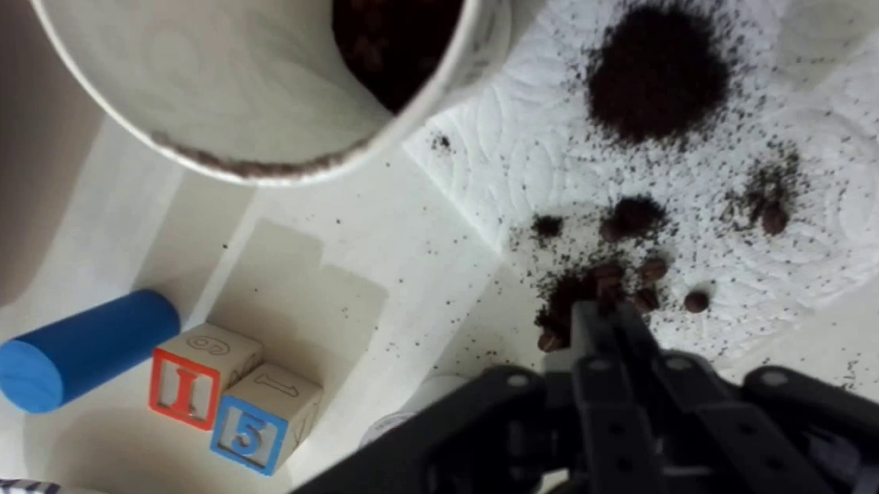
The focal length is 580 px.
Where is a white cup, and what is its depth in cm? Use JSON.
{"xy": [226, 94], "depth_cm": 13.3}
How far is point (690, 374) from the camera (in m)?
0.126
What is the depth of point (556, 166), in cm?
21.0
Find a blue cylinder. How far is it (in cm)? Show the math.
Location: (93, 346)
Opposite edges: (73, 315), (102, 384)
Apparent size = √((102 - 73)² + (384 - 315)²) = 75 px
Real size ≈ 2.8 cm
Depth = focal length × real size / apparent size = 580 × 2.8 / 75 = 21.7 cm
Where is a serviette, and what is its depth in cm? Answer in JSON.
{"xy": [872, 189], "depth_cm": 19.5}
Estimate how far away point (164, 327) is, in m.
0.251
